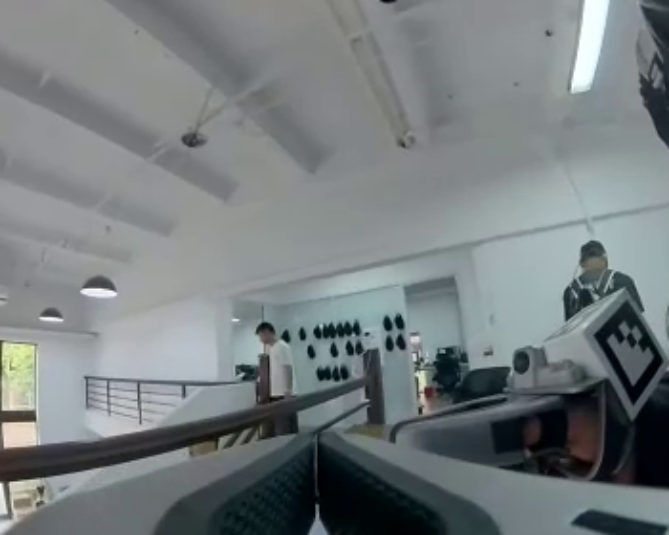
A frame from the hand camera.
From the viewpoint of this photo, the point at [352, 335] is 197.8 inches away.
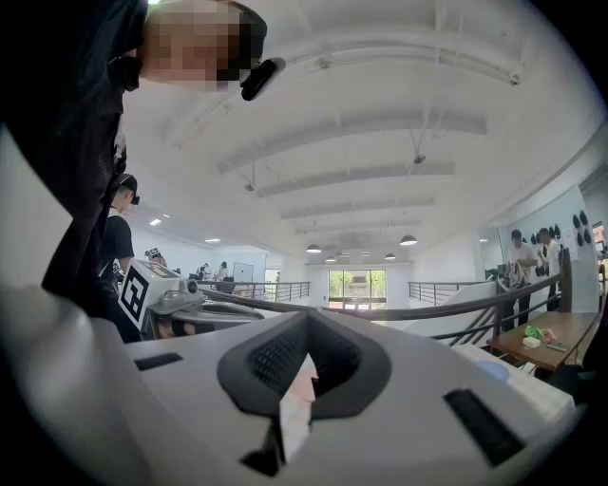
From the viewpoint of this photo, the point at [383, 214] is 193.7 inches away.
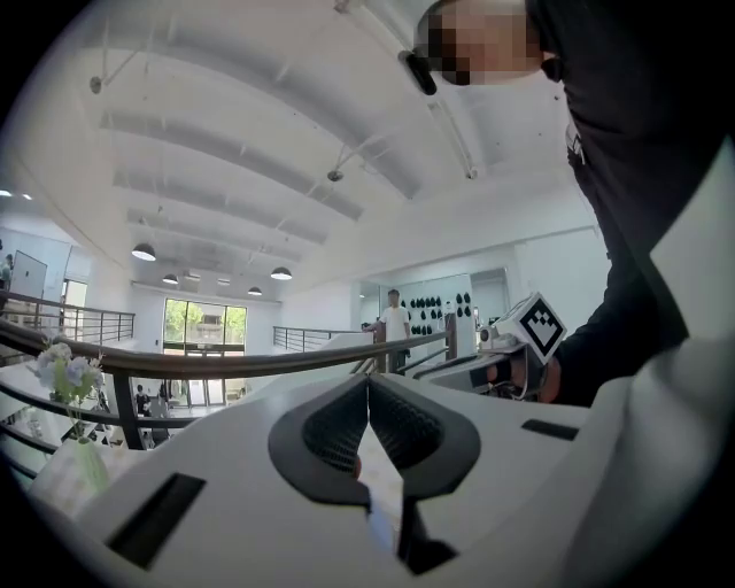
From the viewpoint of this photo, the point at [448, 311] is 102.8 inches away.
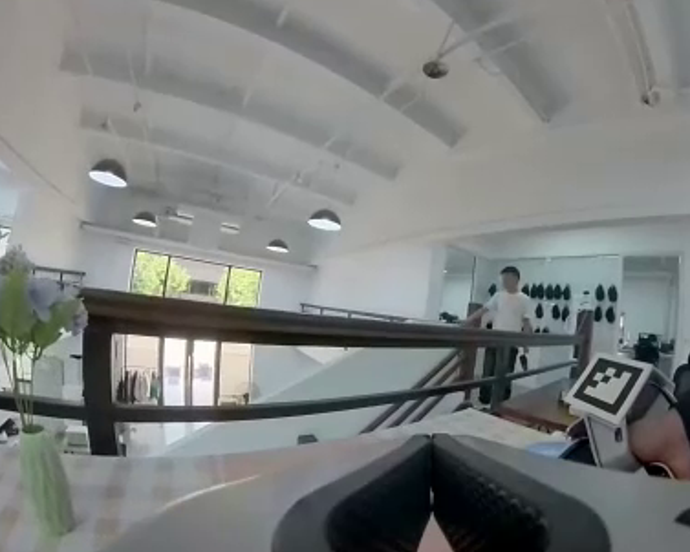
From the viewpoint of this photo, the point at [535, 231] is 105.5 inches away.
